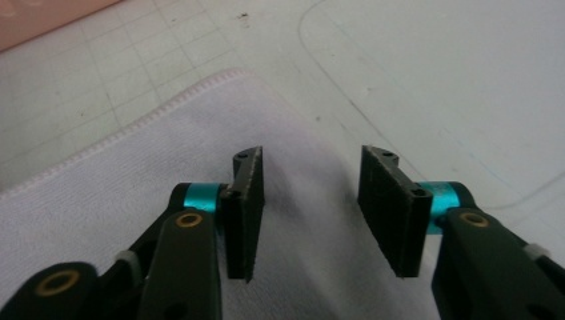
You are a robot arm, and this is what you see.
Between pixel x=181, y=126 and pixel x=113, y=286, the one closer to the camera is pixel x=113, y=286.
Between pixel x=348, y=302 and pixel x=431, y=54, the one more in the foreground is pixel x=348, y=302.
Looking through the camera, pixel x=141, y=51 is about 16.6 cm away.
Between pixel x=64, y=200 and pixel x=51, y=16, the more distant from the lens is pixel x=51, y=16.
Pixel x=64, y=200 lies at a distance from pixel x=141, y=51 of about 9.1 cm.
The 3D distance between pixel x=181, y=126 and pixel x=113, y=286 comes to 9.2 cm.
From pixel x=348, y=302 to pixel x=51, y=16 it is 22.0 cm.
